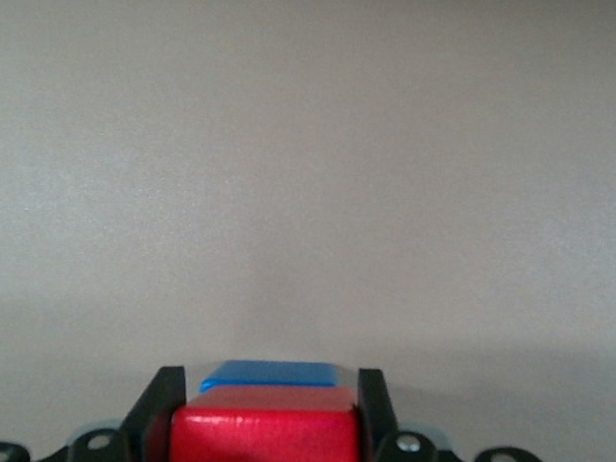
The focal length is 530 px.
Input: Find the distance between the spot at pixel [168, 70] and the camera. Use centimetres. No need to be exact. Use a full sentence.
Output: Relative to the camera, the spot at pixel [168, 70] sits at a depth of 25 centimetres.
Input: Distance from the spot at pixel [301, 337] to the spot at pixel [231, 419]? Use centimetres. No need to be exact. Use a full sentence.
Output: The 3D distance between the spot at pixel [231, 419] and the spot at pixel [301, 337] comes to 10 centimetres.
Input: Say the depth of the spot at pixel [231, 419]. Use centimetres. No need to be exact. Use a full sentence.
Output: From the lens, the spot at pixel [231, 419] is about 14 centimetres away.
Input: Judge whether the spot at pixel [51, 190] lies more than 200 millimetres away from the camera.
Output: Yes
